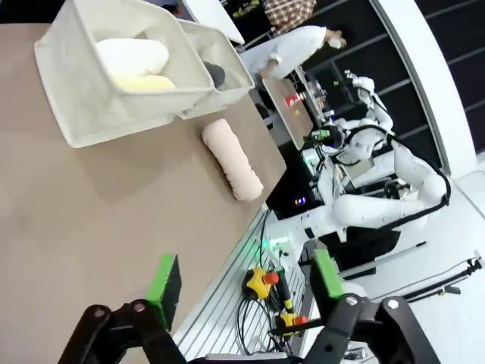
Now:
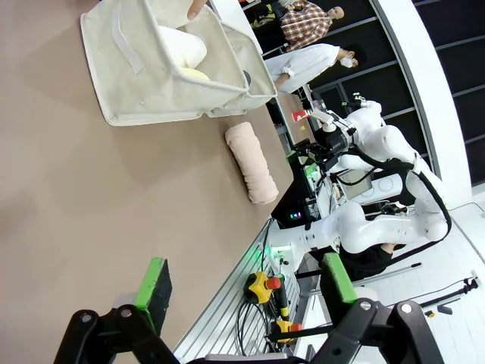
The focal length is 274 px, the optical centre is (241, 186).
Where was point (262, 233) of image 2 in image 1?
[258, 227]
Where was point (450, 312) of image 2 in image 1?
[458, 292]
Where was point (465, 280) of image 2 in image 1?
[469, 260]
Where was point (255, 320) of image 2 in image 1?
[256, 316]
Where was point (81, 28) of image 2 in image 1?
[35, 56]
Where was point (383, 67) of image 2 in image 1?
[373, 42]
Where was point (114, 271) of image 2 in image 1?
[89, 290]
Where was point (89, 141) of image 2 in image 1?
[52, 168]
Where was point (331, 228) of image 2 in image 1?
[329, 216]
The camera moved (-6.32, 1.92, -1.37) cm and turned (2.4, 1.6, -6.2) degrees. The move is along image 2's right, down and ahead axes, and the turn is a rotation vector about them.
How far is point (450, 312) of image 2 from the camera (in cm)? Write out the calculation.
Same point in image 1: (458, 292)
Lens distortion: too large to triangulate
Estimated depth ≈ 77.2 cm
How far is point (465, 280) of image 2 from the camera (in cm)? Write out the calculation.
Same point in image 1: (469, 260)
Lens distortion: too large to triangulate
Estimated depth ≈ 56.2 cm
